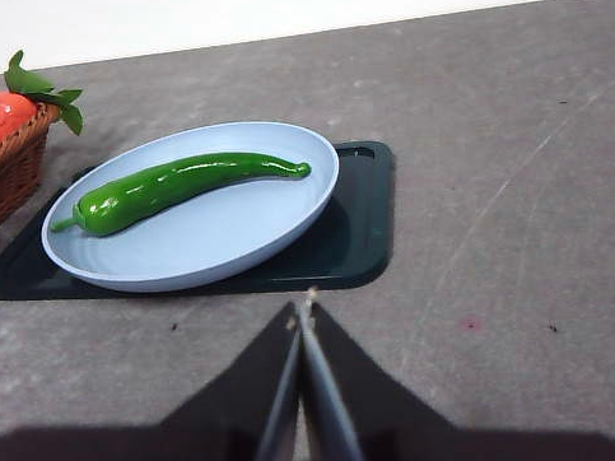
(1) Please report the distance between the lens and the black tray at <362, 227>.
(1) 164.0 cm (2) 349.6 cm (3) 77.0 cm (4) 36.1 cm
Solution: 4
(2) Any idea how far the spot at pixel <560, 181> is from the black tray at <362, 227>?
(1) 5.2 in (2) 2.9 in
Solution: 1
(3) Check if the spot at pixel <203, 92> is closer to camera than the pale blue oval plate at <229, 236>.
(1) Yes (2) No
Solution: 2
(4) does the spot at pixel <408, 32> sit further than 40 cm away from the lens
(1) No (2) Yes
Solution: 2
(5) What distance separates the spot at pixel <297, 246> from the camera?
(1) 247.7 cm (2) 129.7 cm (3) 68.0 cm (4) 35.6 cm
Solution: 4
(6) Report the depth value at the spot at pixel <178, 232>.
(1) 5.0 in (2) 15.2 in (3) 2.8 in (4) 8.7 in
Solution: 2
